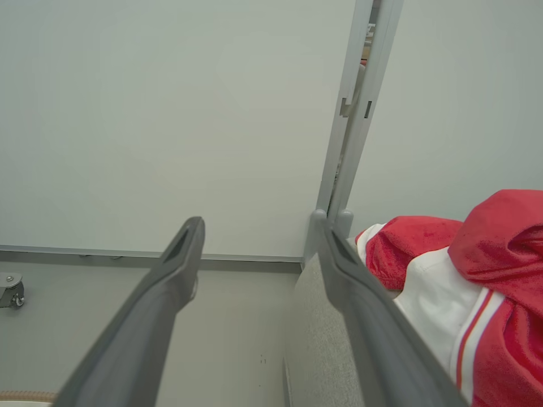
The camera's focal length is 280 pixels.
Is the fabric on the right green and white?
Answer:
No, the fabric on the right is red and white.
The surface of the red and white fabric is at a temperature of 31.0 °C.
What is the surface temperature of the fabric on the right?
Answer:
31.0 °C
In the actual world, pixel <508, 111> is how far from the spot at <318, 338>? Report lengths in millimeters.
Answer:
approx. 649mm
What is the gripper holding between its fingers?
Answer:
Nothing
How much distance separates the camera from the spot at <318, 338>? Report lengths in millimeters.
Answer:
approx. 349mm
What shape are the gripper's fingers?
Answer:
They are long and narrow, with rounded tips.
